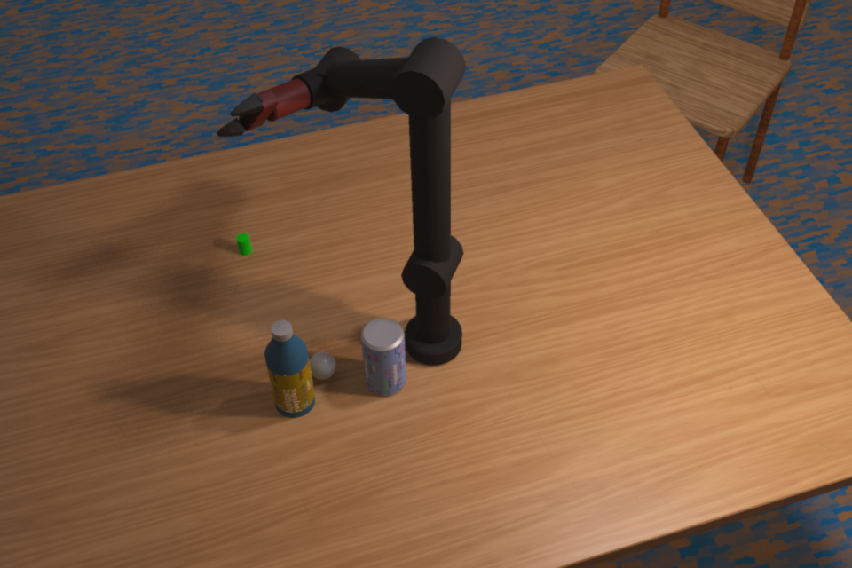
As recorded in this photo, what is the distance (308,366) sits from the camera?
147.3 cm

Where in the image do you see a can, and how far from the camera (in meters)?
(383, 356), 1.476 meters

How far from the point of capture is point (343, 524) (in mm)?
1401

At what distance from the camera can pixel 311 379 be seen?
1.50m

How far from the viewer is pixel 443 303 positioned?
151.7cm

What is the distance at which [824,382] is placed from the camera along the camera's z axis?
1.56 m

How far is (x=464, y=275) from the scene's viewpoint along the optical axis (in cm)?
173.1

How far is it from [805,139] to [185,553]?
260.2 cm

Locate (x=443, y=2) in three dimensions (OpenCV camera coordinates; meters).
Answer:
(0.068, -1.111, 3.837)

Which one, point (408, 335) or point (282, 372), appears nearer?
point (282, 372)

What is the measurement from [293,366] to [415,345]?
0.23m

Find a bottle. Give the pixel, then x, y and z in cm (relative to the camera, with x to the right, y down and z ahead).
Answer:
(289, 372), at (-20.2, 13.1, 144.3)

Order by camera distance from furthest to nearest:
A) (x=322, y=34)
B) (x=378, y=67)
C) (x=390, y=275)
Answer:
(x=322, y=34)
(x=390, y=275)
(x=378, y=67)

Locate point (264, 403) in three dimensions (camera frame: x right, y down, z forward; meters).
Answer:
(-0.256, 0.190, 1.548)

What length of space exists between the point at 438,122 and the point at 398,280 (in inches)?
20.25

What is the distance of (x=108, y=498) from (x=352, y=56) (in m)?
0.77

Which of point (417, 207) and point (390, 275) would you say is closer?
point (417, 207)

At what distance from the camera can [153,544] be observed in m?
1.38

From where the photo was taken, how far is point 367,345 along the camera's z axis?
1.47 meters
